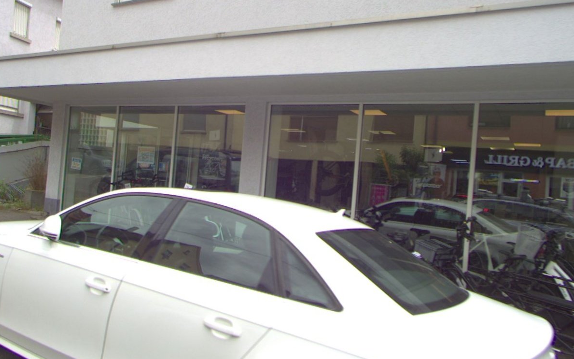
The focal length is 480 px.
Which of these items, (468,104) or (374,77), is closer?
(374,77)

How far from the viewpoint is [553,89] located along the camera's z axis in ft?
17.9

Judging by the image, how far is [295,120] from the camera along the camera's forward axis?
36.1 feet

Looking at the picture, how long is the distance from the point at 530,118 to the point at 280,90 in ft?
14.9

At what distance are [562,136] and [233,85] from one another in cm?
749

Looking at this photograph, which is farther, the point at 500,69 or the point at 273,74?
the point at 273,74

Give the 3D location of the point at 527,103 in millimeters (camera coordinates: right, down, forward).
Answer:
(2762, -849, 5778)

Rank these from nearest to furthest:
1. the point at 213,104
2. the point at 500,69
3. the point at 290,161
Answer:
1. the point at 500,69
2. the point at 213,104
3. the point at 290,161

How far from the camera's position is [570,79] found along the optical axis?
16.5 ft

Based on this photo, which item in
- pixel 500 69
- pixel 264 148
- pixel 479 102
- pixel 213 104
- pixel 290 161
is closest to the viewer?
pixel 500 69

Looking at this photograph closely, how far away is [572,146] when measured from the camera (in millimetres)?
10372

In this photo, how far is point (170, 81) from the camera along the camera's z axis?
20.6 feet

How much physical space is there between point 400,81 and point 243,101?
2.68 meters

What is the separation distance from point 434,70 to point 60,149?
7.68 meters

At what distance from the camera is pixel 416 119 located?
369 inches

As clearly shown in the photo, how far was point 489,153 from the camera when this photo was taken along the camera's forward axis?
607 inches

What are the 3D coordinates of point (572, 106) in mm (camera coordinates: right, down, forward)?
(3140, -777, 5580)

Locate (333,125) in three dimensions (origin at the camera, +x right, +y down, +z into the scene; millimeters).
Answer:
(1082, -1230, 11422)

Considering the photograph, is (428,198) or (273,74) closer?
(273,74)

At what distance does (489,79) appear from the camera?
5181 millimetres

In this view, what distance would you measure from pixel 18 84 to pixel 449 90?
269 inches

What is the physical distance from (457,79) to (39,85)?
6341mm

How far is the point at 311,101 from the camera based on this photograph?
22.7 ft
